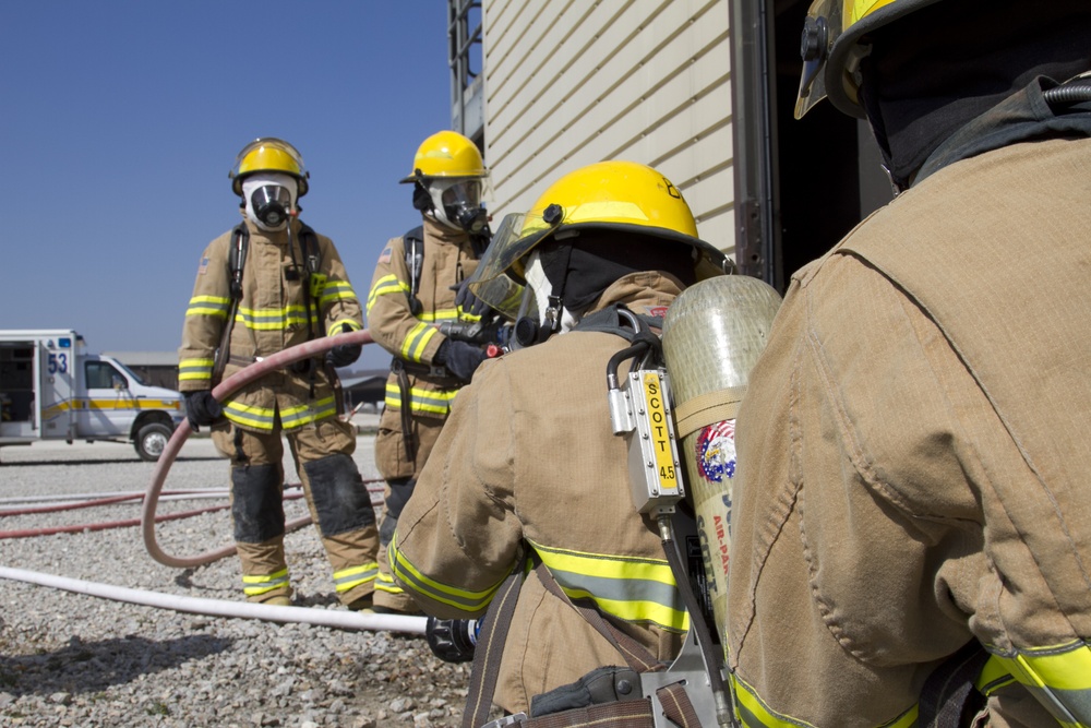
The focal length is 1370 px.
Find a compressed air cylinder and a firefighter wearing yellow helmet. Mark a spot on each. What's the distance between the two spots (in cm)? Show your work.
Compressed air cylinder: at (711, 400), depth ≈ 192.2 cm
Firefighter wearing yellow helmet: at (560, 445), depth ≈ 207.1 cm
Gap in the image plane ≈ 22.4 cm
Depth gap = 207.1 - 192.2 = 14.9 cm
Straight-line distance = sqrt(gap in the image plane^2 + depth gap^2) = sqrt(22.4^2 + 14.9^2) = 26.9 cm
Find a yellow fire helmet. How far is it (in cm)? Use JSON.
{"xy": [591, 210], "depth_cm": 240.5}
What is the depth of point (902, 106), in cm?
166.2
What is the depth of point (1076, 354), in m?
1.41
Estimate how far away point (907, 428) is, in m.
1.45
